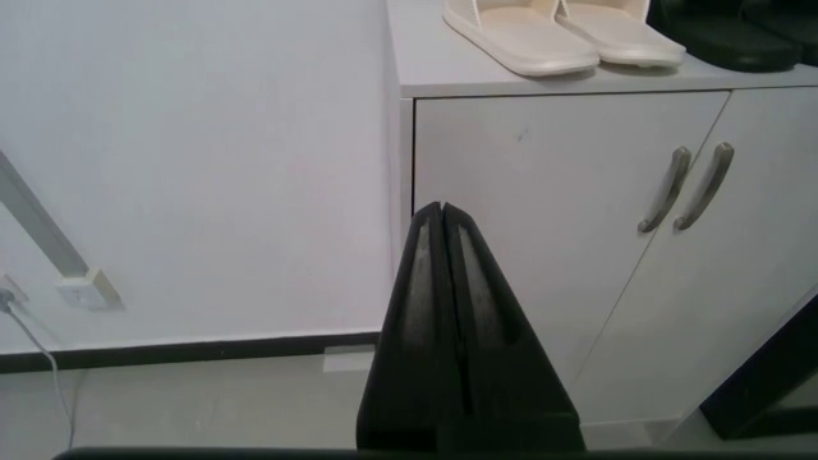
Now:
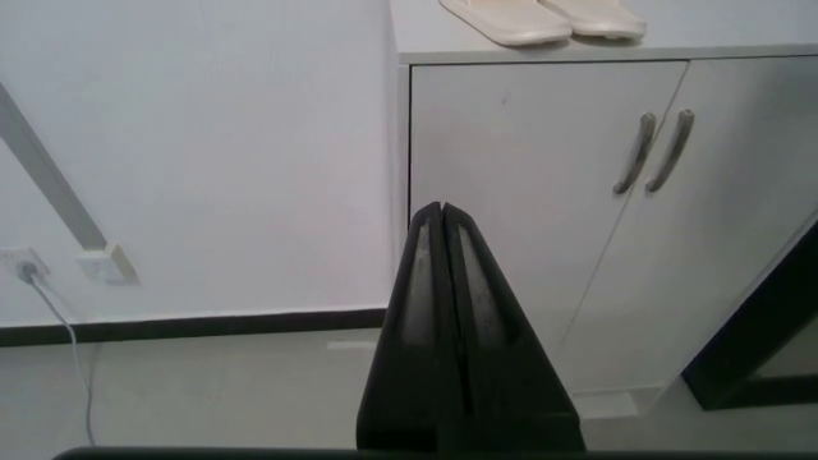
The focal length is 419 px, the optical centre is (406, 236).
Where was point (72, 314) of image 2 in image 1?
[52, 342]
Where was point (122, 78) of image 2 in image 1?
[97, 98]
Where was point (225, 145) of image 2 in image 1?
[212, 167]
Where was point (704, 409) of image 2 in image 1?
[722, 439]
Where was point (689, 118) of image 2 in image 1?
[728, 152]
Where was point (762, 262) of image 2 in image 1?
[794, 298]
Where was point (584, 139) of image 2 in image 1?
[609, 176]
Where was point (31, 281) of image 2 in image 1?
[8, 309]
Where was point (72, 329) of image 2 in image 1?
[52, 356]
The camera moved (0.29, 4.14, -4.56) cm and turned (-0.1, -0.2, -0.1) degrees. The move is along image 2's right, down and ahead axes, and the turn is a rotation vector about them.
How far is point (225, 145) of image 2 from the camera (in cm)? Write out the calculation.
Same point in image 1: (212, 167)
Lens distortion: small
Without the rotation = (212, 167) rotated by (0.1, 0.2, 0.1) degrees = (214, 166)
Shift in y = 166 − 145 = 21 px
Pixels from centre = 166 − 236 = -70 px
Depth = (focal length × move down − pixels from centre × move ahead) / shift = (419 × 4.14 − (-70) × (-4.56)) / 21 = (1734.66 − 319.2) / 21 = 1415.46 / 21 = 67.4 cm
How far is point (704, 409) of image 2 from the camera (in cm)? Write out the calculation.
Same point in image 1: (722, 439)
Lens distortion: small
Without the rotation = (722, 439) rotated by (0.1, 0.2, 0.1) degrees = (724, 439)
Shift in y = 439 − 409 = 30 px
Pixels from centre = 439 − 236 = 203 px
Depth = (focal length × move down − pixels from centre × move ahead) / shift = (419 × 4.14 − 203 × (-4.56)) / 30 = (1734.66 − (-925.68)) / 30 = 2660.34 / 30 = 88.7 cm
